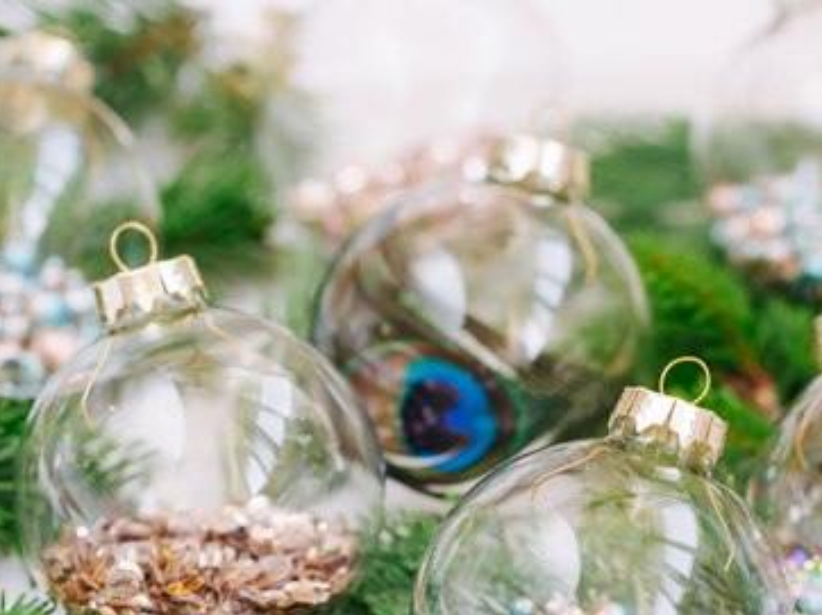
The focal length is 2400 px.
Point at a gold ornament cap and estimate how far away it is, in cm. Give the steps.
Position in the image: (670, 420)
Opposite edges: (618, 400), (723, 441)
Span in the image = √((723 − 618)² + (441 − 400)²) = 113 px
Physical span ≈ 2.4 cm
Distance = focal length × physical span / span in the image = 2400 × 2.4 / 113 = 51.0 cm
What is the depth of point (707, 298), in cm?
68.5
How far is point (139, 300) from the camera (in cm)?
55.6
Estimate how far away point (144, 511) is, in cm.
54.1
